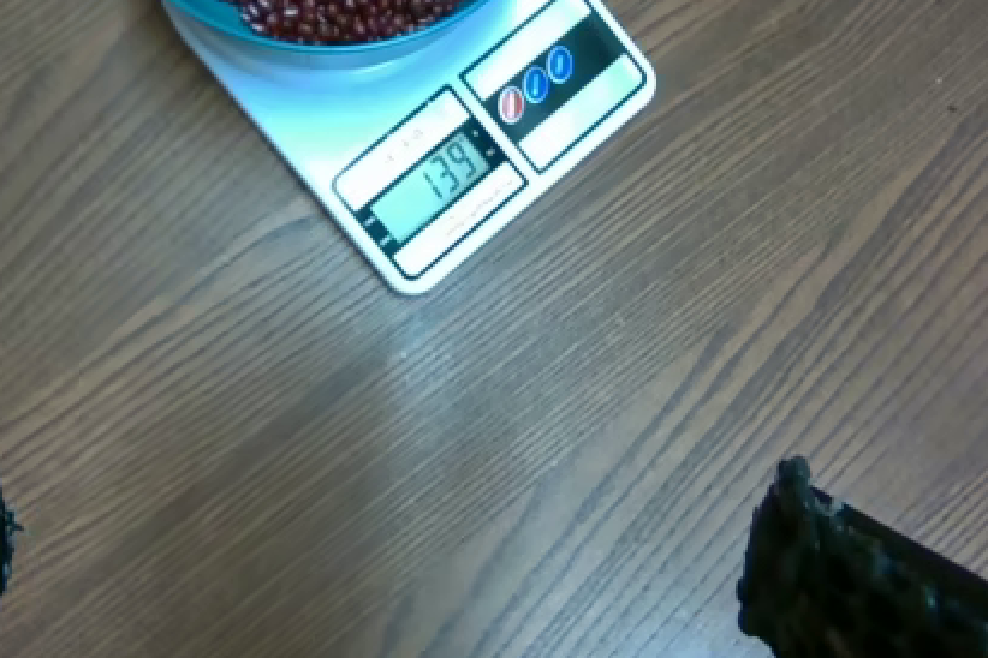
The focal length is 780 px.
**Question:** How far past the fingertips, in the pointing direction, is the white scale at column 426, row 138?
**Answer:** Around 0.250 metres.

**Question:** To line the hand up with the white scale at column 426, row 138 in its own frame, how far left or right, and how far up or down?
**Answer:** Right 0.015 metres / down 0.036 metres.

